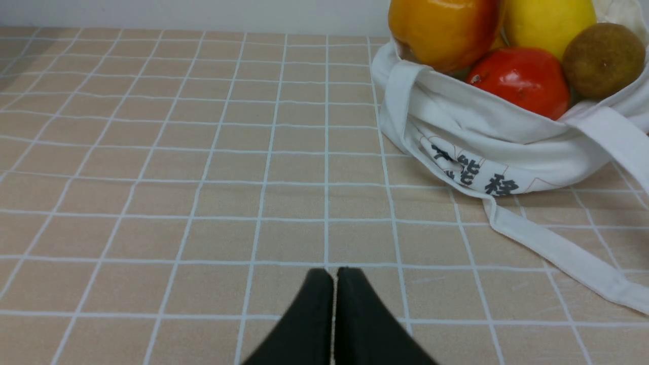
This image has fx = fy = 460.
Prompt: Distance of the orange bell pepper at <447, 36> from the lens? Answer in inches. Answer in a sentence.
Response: The orange bell pepper at <447, 36> is at a depth of 12.5 inches.

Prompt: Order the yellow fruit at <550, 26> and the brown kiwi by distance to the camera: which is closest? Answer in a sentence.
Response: In this photo, of the yellow fruit at <550, 26> and the brown kiwi, the one closer to the camera is the brown kiwi.

